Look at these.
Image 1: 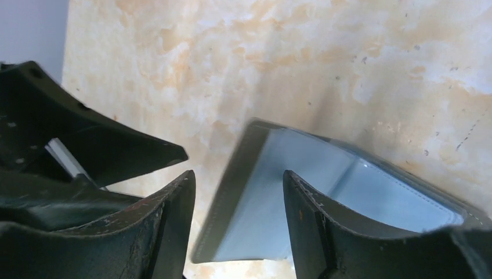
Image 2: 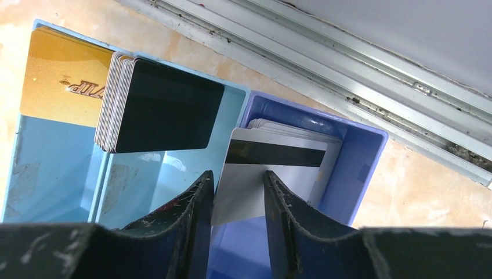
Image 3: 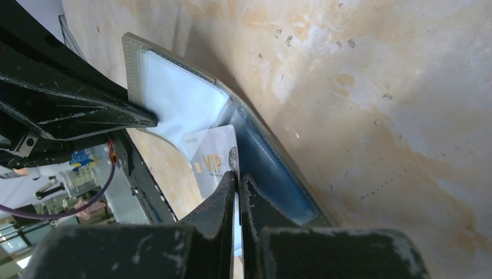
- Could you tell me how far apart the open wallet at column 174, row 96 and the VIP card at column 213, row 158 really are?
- 4.8 cm
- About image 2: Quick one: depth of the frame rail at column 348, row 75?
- 22.2 cm
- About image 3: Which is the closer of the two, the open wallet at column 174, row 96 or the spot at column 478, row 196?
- the spot at column 478, row 196
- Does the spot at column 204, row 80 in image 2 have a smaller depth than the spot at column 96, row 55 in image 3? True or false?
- true
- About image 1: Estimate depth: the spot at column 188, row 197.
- 12.6 cm
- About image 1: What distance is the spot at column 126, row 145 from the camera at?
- 18.3 cm
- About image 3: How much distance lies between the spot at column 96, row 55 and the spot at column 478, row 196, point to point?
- 47.0 cm
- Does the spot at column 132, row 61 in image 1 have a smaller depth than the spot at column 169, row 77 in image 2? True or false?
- false
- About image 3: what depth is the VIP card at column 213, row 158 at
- 16.9 cm
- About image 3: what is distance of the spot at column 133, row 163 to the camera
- 39.9 cm
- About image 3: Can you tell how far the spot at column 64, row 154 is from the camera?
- 37.9 cm
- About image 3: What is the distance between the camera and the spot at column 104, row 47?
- 34.4 cm
